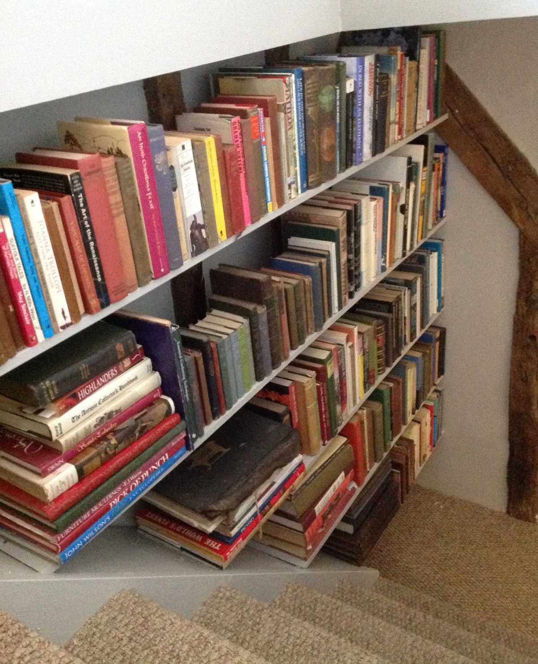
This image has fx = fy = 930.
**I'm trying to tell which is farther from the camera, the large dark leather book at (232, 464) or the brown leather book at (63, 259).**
the large dark leather book

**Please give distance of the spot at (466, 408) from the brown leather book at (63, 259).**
about 161 cm

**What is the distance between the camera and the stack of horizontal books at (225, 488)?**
about 175 cm

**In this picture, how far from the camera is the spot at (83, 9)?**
about 130 cm

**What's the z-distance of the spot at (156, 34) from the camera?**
about 140 cm

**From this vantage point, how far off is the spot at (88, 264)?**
about 140 cm

